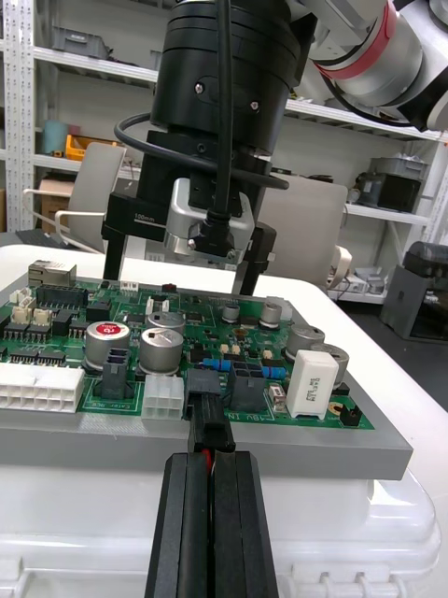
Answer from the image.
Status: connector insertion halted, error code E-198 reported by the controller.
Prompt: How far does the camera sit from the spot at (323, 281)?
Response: Somewhere near 188 centimeters.

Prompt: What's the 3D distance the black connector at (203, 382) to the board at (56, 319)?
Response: That's roughly 9 centimeters.

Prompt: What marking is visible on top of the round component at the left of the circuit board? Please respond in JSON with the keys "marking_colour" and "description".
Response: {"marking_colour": "red", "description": "A red round mark with a white symbol on it"}

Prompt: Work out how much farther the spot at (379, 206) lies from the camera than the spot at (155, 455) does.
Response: By about 254 centimeters.

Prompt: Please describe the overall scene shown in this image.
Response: A green circuit board populated with capacitors and connectors rests in a grey base on a white surface, with black gripper jaws in the foreground holding a black connector. A robot arm with a black and silver tool is positioned behind the board. Chairs and metal shelving holding various items are visible in the background.

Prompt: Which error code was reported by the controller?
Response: Error code E-198.

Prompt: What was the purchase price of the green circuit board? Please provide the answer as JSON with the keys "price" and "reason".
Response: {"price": null, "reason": "The purchase price cannot be determined from the photo."}

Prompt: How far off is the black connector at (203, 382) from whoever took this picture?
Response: It's roughly 14 centimeters from the lens.

